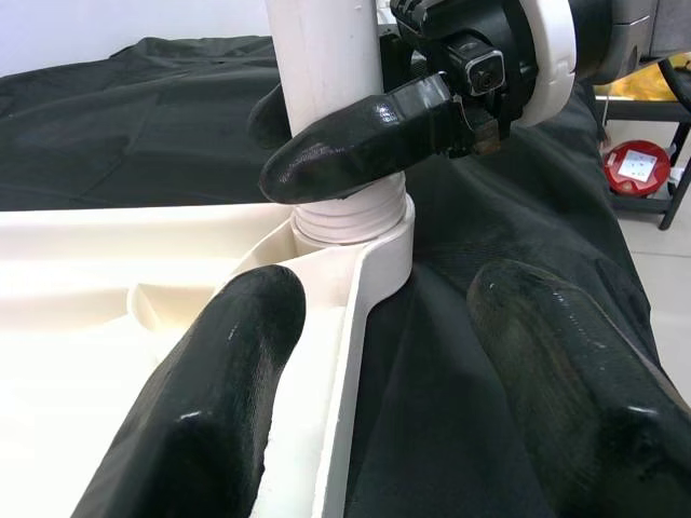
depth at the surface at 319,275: 7.0 inches
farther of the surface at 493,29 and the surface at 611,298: the surface at 611,298
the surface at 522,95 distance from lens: 5.7 inches
